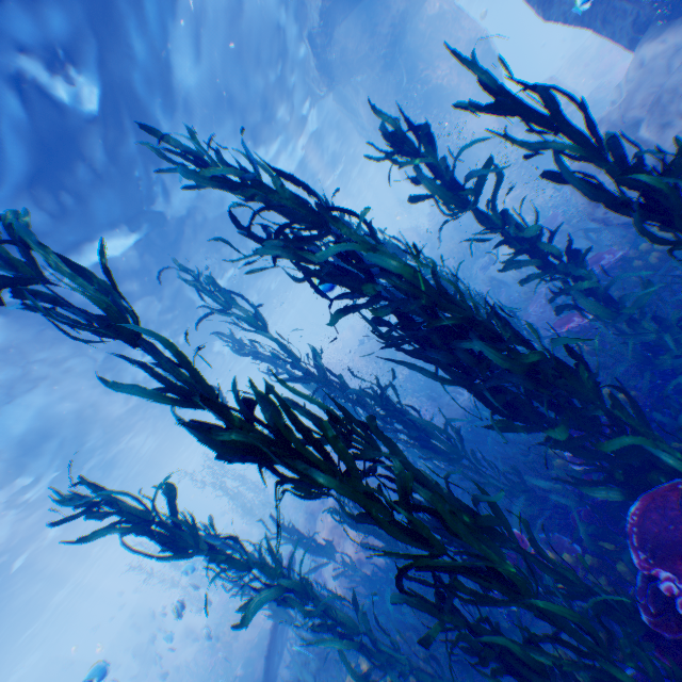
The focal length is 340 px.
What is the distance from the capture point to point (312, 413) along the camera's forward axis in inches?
126

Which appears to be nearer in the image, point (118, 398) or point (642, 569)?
point (642, 569)

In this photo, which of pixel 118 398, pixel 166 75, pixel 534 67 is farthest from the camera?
pixel 534 67

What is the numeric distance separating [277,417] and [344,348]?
1154 inches

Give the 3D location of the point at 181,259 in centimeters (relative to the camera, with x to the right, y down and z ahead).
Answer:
(-726, -371, 1553)

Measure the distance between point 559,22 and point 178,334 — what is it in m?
20.5

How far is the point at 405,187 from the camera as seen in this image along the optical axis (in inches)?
2240

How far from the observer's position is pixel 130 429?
2275cm

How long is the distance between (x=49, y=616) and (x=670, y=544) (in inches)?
1992

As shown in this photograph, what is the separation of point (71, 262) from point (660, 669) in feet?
20.1

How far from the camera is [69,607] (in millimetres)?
39938

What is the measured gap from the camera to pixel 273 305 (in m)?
41.2

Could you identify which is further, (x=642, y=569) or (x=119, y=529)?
(x=119, y=529)

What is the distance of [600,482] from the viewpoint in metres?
4.22

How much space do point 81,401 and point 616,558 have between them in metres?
18.4

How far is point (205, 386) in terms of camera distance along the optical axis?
2.66 m

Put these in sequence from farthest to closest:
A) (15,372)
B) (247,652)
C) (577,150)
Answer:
(247,652) > (15,372) > (577,150)

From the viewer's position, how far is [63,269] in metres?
2.71

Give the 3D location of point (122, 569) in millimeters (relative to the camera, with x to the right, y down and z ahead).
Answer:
(-39495, 41224, 61500)

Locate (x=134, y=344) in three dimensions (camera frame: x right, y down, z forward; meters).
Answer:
(-1.64, 0.03, 2.71)

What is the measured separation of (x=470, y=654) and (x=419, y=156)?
5521 mm

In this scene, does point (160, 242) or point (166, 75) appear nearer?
point (166, 75)

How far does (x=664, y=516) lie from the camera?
330cm
